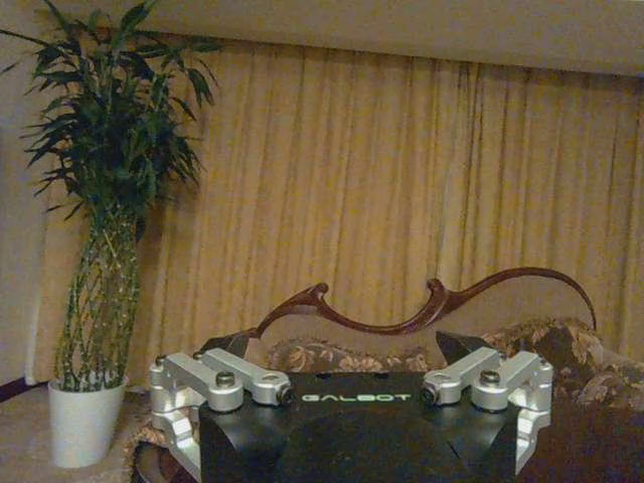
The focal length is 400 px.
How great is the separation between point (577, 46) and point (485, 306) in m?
1.519

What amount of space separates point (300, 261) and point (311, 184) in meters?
0.484

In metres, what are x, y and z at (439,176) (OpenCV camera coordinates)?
(0.723, -0.440, 2.468)

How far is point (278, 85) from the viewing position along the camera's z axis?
250.0 centimetres

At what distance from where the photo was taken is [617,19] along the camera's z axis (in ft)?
6.034

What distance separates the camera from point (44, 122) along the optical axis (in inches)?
90.56

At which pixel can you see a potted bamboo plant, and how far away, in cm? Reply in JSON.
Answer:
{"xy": [100, 251], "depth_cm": 183.4}

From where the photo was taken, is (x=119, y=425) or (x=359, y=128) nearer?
(x=119, y=425)

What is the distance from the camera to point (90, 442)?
68.71 inches

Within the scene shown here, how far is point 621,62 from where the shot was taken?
7.451ft

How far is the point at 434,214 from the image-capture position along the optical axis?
246.0 centimetres

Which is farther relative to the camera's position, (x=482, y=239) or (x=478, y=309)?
(x=482, y=239)

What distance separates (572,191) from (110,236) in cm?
265.1

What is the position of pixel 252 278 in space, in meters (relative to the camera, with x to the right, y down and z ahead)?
(-0.448, 0.196, 2.503)

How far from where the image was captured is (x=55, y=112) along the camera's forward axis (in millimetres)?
2308

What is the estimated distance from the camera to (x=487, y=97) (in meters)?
2.499

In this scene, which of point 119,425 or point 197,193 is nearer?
point 119,425

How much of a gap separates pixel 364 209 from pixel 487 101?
41.19 inches
